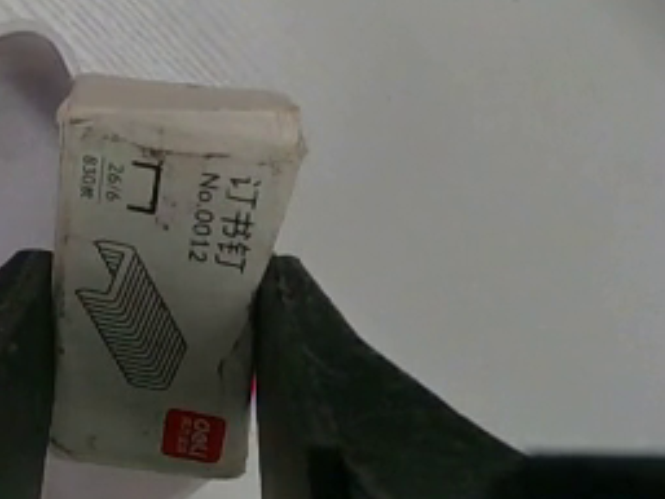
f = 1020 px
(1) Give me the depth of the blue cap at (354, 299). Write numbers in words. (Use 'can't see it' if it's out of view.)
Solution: can't see it
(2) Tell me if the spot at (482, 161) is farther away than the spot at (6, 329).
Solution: Yep.
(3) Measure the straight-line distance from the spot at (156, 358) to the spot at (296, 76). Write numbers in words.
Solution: Fifteen centimetres.
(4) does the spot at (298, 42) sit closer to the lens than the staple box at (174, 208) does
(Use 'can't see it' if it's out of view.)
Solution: Nope.
